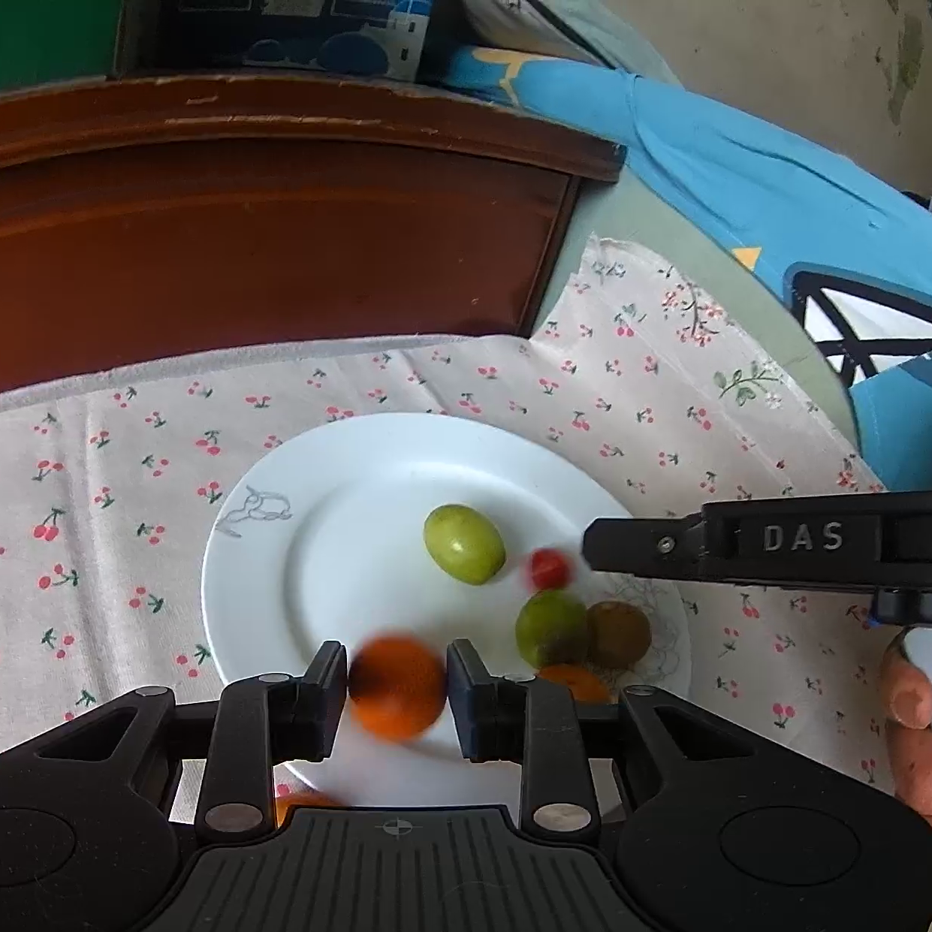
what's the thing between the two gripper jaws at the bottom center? It's a round orange object that looks like a small citrus fruit.
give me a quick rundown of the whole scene A black gripper is over a white plate holding several small fruit-like items in green, red, brown and orange. The plate sits on a pale cloth with a cherry print, with a brown wooden panel behind it and blue fabric at the upper right. Another black arm marked DAS comes in from the right, with part of someone's hand near the edge.
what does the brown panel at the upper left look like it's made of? It looks like varnished wood.
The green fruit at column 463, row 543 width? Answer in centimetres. Roughly 3.7 centimetres.
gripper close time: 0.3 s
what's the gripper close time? 0.3 s
